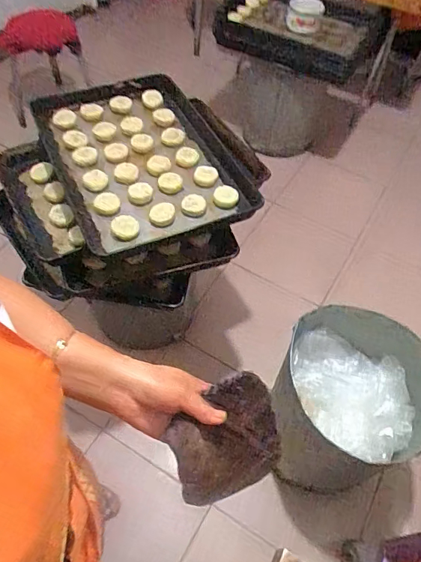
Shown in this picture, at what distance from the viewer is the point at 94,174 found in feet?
3.503

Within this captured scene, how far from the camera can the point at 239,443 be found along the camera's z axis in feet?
1.623

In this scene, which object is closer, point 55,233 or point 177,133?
point 55,233

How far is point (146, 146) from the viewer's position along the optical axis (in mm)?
1134

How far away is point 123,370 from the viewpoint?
1.494ft

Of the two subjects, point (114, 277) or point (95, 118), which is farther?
point (95, 118)

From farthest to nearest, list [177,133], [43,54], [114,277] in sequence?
1. [43,54]
2. [177,133]
3. [114,277]

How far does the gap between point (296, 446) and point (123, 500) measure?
538 mm

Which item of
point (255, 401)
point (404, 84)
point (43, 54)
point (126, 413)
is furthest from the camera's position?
point (404, 84)

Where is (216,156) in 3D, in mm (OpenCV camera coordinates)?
(17, -334, 1176)

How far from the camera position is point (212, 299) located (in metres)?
1.650

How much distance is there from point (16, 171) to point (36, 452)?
100.9 centimetres

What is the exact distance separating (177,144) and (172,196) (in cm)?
18.5

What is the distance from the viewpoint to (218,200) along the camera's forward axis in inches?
41.10

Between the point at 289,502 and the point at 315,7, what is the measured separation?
1857 millimetres

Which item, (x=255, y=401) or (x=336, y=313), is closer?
(x=255, y=401)

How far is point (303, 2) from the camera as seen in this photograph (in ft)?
5.843

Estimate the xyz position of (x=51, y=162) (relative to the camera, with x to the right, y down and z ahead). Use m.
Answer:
(-0.404, -0.302, 1.116)

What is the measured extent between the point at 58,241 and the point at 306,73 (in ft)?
4.418

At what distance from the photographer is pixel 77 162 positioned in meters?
1.092

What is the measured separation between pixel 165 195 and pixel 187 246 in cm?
14.2

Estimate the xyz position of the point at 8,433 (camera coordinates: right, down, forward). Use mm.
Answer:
(-116, 87, 252)

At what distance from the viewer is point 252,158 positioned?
1160mm
